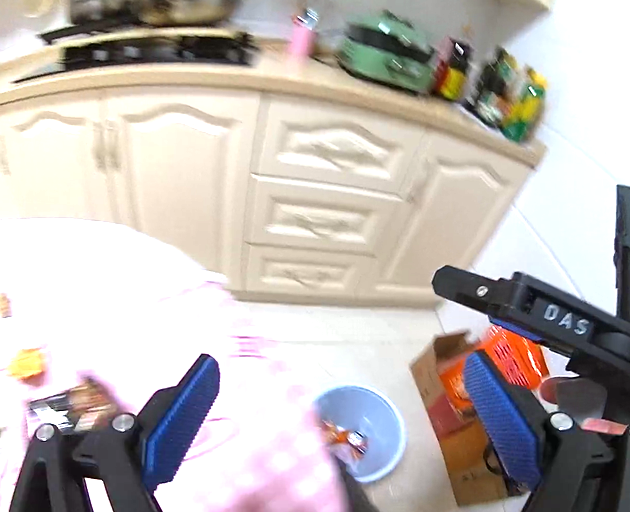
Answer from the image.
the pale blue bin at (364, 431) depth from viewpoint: 31.4 inches.
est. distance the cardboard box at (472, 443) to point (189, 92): 46.7 inches.
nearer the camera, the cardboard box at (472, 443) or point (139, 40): Point (139, 40).
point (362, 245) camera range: 38.7 inches.
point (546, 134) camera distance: 29.3 inches.
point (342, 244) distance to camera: 38.2 inches.
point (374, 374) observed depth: 41.2 inches.
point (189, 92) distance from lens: 23.7 inches.
